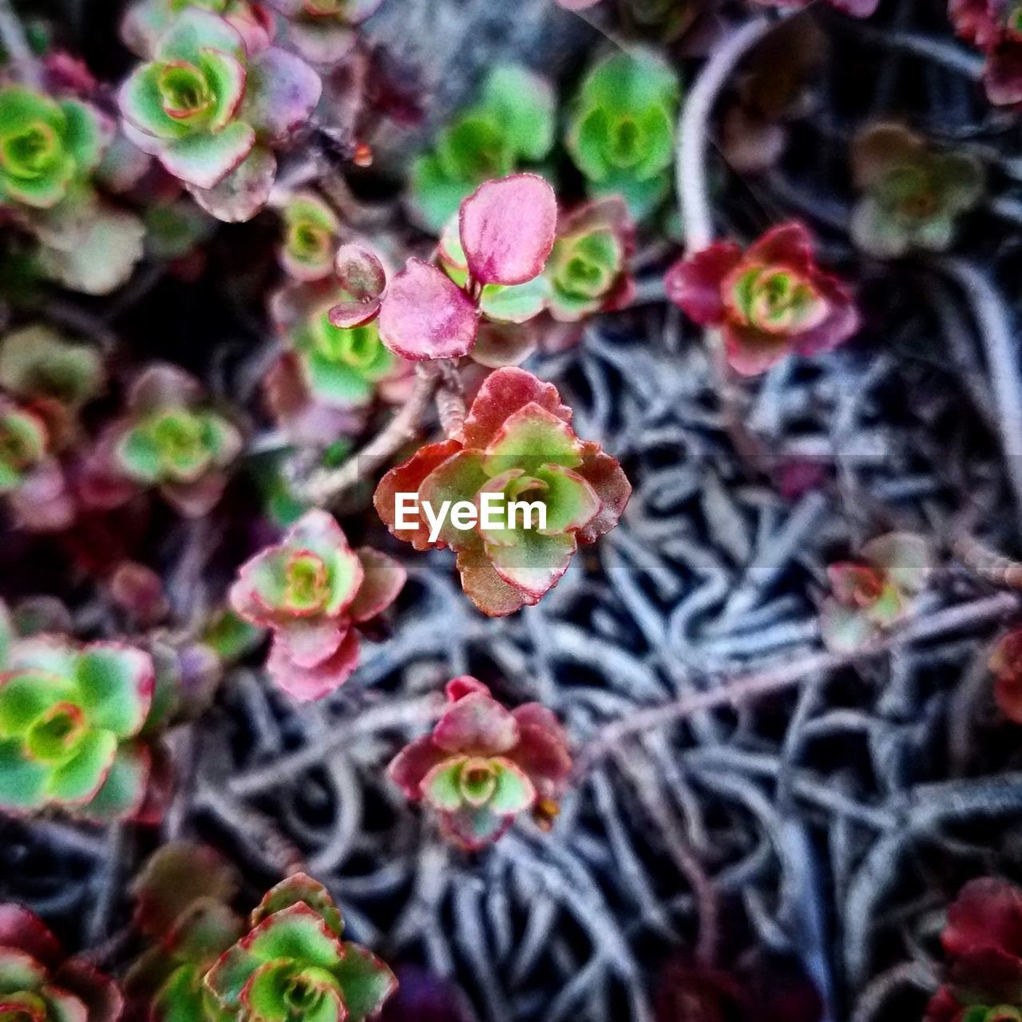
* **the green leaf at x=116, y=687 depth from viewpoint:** 19.2 cm
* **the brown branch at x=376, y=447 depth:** 20.3 cm
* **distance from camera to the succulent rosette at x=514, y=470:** 16.1 cm
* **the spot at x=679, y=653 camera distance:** 22.1 cm
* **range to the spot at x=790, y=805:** 21.5 cm
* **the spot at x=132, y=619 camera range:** 22.3 cm
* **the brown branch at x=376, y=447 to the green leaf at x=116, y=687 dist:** 4.9 cm
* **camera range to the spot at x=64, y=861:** 21.7 cm
